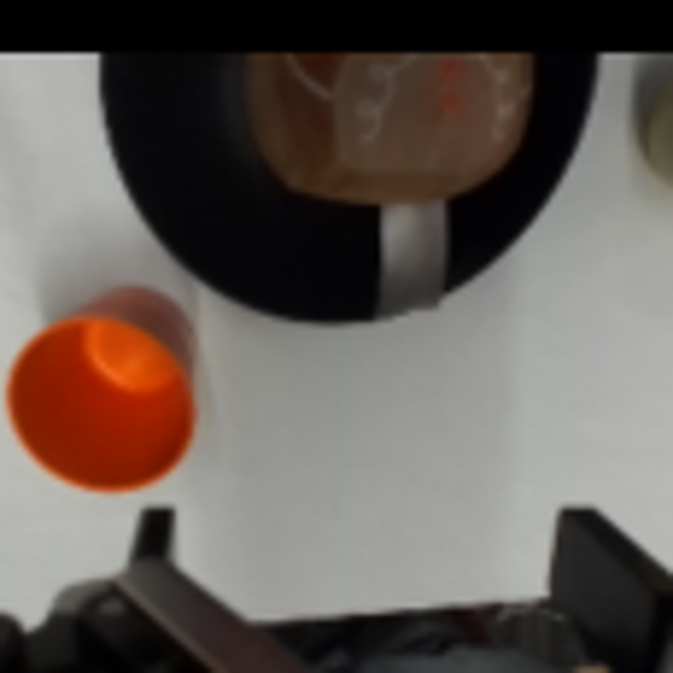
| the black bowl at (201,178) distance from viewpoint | 31 cm |
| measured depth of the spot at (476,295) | 36 cm |
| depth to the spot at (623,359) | 38 cm |
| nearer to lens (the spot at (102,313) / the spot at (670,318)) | the spot at (102,313) |
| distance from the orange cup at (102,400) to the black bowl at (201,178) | 12 cm |
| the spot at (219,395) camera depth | 37 cm |
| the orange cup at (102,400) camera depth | 34 cm |
